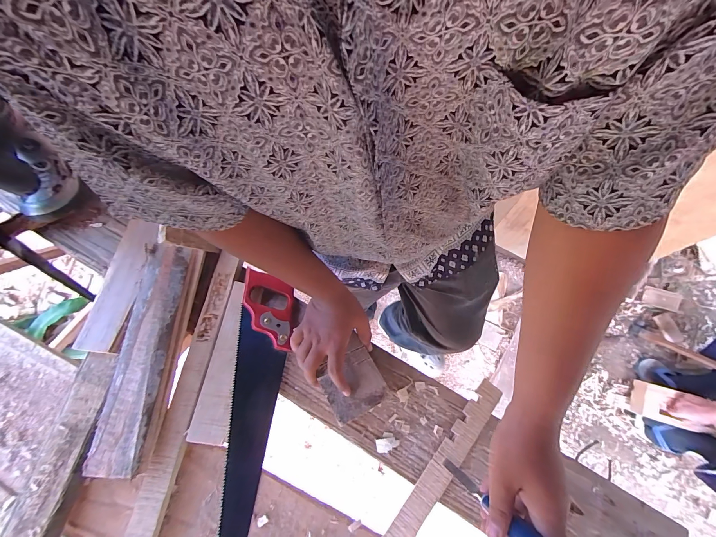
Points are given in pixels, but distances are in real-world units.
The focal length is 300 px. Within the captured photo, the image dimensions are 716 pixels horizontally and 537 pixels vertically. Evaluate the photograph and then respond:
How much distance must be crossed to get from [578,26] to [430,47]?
2.86 inches

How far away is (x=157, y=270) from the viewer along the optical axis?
53.2 centimetres

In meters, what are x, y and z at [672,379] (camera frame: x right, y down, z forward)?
(1.194, 0.422, 1.141)

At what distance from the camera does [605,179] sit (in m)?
0.215

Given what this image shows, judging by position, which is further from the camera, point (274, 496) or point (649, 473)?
point (649, 473)

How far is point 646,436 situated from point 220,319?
5.060 ft

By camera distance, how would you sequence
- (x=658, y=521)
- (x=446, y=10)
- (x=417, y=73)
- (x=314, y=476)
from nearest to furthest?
(x=446, y=10) → (x=417, y=73) → (x=658, y=521) → (x=314, y=476)

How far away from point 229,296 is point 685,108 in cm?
58.7

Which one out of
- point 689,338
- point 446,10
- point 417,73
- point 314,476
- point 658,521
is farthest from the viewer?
point 689,338

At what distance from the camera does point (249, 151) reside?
0.739 ft

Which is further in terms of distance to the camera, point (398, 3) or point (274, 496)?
point (274, 496)

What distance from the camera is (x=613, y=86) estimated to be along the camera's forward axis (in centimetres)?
16.4

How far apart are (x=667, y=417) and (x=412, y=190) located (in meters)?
1.452

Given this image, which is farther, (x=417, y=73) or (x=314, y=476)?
(x=314, y=476)

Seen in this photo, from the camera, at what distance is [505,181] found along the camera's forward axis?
23.4 cm

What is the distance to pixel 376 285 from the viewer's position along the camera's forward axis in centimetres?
57.2

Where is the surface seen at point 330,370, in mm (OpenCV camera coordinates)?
(-41, 152, 449)

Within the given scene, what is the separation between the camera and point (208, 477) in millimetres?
461

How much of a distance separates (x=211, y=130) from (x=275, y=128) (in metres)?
0.046

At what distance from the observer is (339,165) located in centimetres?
23.2

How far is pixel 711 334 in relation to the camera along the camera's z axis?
4.016 feet

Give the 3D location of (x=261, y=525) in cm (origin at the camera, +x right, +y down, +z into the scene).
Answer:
(-14.2, 37.8, 44.1)

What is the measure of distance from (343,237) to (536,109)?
231mm
